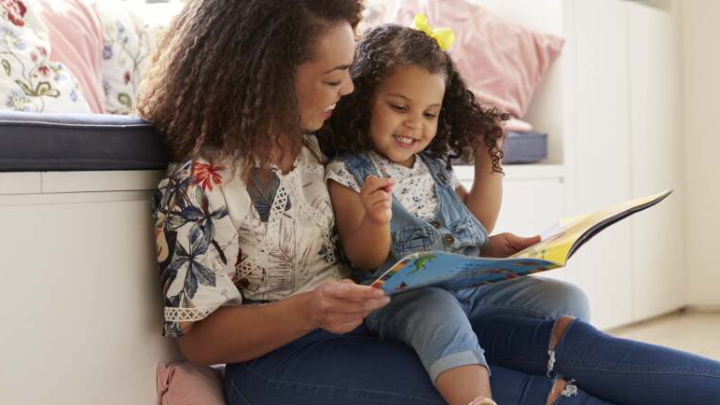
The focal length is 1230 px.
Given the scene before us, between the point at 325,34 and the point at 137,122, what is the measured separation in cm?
31

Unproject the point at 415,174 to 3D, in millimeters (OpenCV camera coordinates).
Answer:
(90, -44, 1994)

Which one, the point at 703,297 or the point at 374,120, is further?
the point at 703,297

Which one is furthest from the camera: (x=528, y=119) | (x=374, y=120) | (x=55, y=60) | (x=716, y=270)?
(x=716, y=270)

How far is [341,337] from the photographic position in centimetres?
184

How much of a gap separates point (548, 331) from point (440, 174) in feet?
1.14

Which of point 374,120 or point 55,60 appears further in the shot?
point 55,60

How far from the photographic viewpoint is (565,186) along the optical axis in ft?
11.2

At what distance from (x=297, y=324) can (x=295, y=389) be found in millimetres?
123

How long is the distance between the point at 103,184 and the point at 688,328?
237 centimetres

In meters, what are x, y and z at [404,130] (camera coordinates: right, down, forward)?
(0.07, -0.11, 1.94)

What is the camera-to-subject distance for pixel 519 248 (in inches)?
79.6

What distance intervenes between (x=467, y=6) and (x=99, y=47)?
3.57ft

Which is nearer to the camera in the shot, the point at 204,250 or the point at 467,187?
the point at 204,250

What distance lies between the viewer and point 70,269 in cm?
171

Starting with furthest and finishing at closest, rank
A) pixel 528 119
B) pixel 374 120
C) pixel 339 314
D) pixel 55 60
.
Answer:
pixel 528 119
pixel 55 60
pixel 374 120
pixel 339 314

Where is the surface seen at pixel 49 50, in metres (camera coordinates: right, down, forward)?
(-0.62, -0.30, 2.46)

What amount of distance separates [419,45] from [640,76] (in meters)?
2.09

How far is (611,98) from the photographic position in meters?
3.71

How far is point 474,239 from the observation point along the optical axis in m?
1.99

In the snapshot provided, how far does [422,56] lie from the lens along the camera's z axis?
1.95m

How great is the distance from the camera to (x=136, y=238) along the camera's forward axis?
1.83 metres

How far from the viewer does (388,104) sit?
6.37 ft
